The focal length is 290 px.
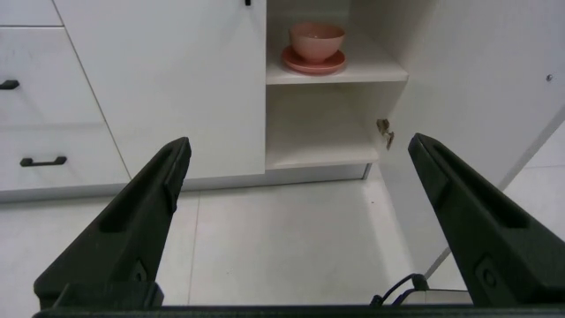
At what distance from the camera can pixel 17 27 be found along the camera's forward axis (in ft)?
1.79

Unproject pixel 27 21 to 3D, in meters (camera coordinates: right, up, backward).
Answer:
(-0.477, 0.265, -0.542)

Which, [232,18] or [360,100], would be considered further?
[360,100]

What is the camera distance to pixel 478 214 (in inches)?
3.36

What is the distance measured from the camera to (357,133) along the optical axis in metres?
0.99

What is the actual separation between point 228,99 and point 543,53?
0.59 metres

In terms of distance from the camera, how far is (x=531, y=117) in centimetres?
48.1

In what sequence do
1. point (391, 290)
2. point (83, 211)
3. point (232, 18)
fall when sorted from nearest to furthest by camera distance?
point (232, 18) → point (391, 290) → point (83, 211)

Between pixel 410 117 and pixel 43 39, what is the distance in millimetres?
831

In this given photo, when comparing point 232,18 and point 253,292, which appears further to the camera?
point 253,292

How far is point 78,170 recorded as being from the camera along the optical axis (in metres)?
0.78

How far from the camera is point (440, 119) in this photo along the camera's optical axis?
668 millimetres

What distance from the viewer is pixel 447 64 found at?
62.7 centimetres

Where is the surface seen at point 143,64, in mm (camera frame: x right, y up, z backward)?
(-297, 210, -616)

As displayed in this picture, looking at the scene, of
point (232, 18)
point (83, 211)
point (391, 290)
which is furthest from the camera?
point (83, 211)

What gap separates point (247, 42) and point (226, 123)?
0.21m

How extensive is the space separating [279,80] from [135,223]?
26.18 inches

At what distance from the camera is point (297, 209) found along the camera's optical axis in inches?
35.40

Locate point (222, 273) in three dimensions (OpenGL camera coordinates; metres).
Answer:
(-0.156, -0.284, -0.753)

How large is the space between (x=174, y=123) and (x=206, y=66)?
170 mm

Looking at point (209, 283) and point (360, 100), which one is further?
point (360, 100)

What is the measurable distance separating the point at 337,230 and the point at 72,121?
741mm

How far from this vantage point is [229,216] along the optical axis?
34.34 inches
